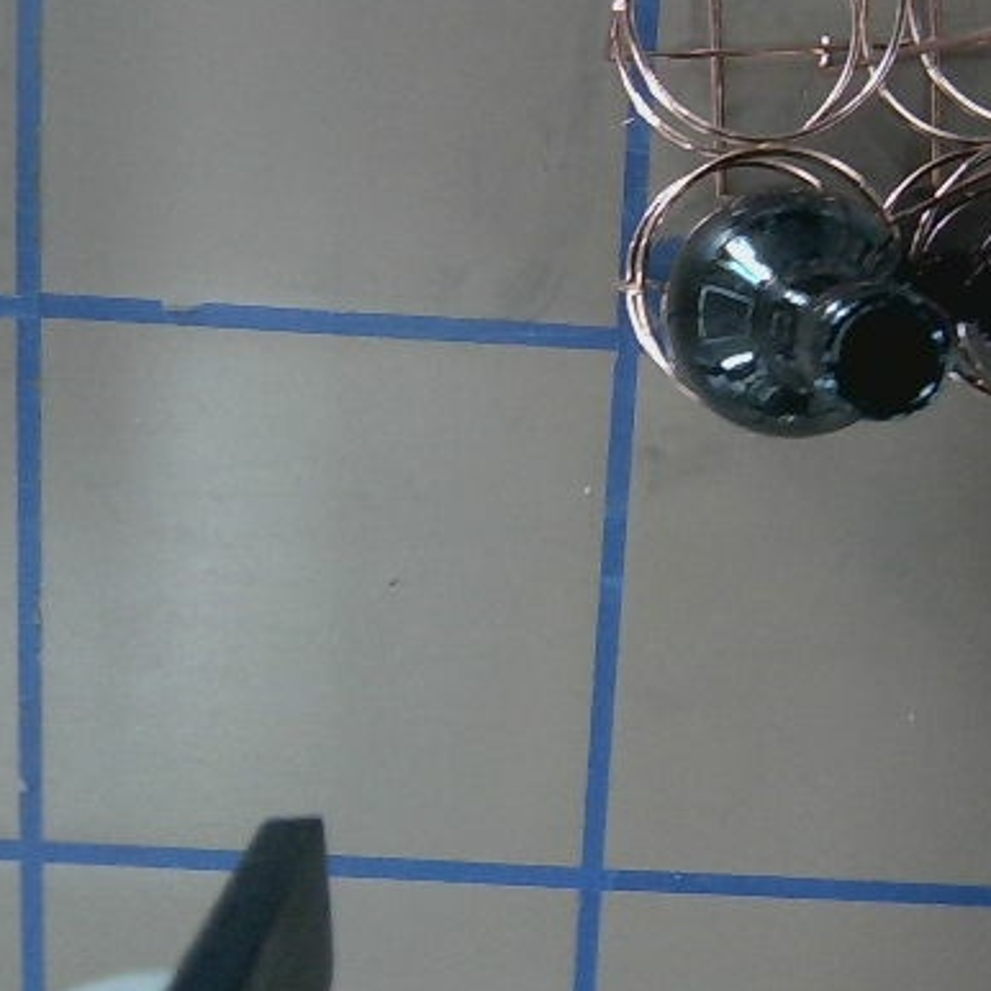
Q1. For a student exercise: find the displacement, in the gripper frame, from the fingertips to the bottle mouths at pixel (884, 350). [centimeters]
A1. 4.7 centimeters right; 6.1 centimeters up; 8.9 centimeters forward

